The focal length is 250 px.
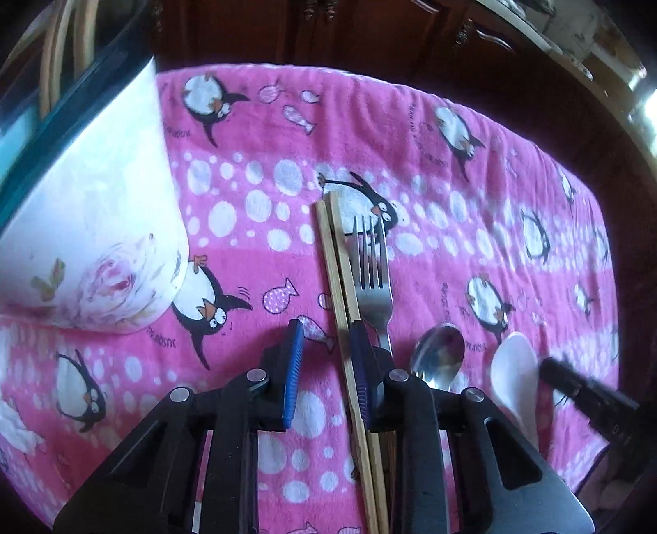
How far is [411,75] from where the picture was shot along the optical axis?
59.0cm

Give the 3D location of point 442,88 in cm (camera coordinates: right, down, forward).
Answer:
(39.7, -61.0, 62.7)

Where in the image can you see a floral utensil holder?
(95, 229)

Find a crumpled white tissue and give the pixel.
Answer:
(16, 427)

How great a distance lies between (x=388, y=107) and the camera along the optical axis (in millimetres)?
153

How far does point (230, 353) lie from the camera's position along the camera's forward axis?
0.117 m

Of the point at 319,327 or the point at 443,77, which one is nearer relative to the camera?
the point at 319,327

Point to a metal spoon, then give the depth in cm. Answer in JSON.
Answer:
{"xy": [437, 353], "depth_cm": 12.4}

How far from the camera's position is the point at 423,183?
17.3cm

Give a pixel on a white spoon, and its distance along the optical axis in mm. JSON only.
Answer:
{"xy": [513, 369], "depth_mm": 136}

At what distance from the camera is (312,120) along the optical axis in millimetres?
152

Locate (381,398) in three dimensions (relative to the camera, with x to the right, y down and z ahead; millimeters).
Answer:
(18, 41, 72)

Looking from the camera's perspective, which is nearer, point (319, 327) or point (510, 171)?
point (319, 327)

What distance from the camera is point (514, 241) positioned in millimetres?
181

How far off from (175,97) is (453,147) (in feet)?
0.717

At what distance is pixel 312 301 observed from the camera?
0.136 meters

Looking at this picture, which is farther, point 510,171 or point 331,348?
point 510,171

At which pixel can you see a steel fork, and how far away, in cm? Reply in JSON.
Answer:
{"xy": [371, 267], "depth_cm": 14.9}

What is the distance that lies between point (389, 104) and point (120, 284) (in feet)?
0.633

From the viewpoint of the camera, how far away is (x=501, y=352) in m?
0.140

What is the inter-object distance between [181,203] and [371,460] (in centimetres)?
19.2

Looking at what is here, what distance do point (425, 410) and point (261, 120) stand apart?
0.594 feet
